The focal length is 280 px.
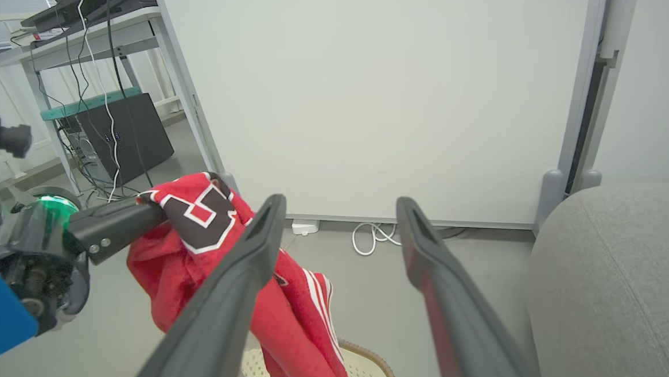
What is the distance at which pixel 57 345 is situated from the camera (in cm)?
74.3

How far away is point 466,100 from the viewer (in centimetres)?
63.2

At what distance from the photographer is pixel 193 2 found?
71.0 cm

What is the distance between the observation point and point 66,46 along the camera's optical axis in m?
0.98

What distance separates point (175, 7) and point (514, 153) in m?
0.94

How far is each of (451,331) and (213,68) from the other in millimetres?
896

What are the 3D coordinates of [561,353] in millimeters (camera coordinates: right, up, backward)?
(283, -206, -325)

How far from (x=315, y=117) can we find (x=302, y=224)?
40.0 cm

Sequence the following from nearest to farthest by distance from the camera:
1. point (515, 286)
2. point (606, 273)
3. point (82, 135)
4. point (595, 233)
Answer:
point (606, 273), point (595, 233), point (515, 286), point (82, 135)

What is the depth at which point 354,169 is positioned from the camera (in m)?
0.81

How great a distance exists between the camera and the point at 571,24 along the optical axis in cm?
50.4

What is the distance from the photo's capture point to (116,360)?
67.7 cm

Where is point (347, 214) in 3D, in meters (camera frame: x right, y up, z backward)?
(0.043, -0.085, -0.909)

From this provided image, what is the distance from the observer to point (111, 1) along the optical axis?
85.5cm

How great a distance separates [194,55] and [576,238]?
0.95 meters

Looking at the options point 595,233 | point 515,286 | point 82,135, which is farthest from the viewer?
point 82,135

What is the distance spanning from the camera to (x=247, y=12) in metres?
0.68

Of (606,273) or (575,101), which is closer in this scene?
(606,273)

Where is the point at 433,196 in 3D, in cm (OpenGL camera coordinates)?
(27.9, -2.3, -78.2)

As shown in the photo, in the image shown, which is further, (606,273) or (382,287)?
(382,287)

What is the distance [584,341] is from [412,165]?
53.0 centimetres

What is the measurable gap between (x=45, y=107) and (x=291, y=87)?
4.927ft

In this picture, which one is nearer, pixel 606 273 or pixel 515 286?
pixel 606 273
